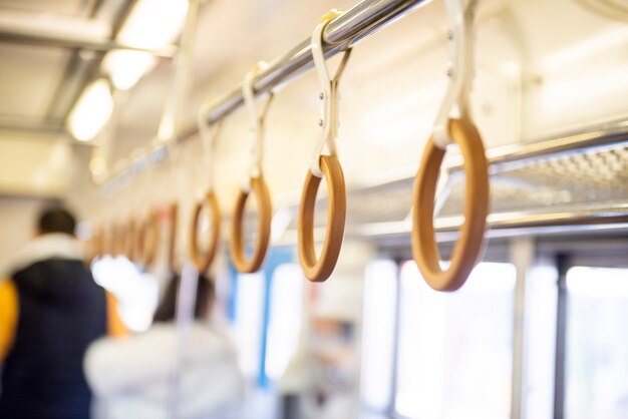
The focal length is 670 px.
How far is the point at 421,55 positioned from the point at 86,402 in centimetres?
189

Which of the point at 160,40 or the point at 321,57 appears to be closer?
the point at 321,57

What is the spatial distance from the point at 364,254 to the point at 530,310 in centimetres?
110

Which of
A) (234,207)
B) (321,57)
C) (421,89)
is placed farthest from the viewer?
(421,89)

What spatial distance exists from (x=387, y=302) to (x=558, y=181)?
5.31 ft

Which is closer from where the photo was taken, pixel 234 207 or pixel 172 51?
pixel 234 207

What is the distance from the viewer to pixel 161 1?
7.58ft

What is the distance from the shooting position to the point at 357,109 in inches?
118

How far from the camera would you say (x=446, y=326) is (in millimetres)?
2836

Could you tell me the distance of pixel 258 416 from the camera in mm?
4004

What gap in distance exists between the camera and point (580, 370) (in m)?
2.09

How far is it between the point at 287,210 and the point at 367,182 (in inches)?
31.0

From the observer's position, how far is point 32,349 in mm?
2496

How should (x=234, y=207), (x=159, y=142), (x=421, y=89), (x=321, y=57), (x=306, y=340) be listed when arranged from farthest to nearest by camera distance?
(x=306, y=340) > (x=421, y=89) > (x=159, y=142) > (x=234, y=207) > (x=321, y=57)

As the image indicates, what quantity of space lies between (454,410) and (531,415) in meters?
0.70

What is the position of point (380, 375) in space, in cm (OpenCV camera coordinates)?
(31, 77, 312)

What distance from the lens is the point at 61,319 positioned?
2.54 metres

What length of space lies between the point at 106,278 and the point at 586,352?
3.92 metres

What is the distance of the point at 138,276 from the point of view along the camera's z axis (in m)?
5.15

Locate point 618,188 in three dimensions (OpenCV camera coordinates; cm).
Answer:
(67, -5, 148)

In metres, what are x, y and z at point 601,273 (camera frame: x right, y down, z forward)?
(0.87, 0.19, 2.03)

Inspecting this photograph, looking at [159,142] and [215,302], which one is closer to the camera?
[159,142]

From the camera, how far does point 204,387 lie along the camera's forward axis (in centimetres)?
265
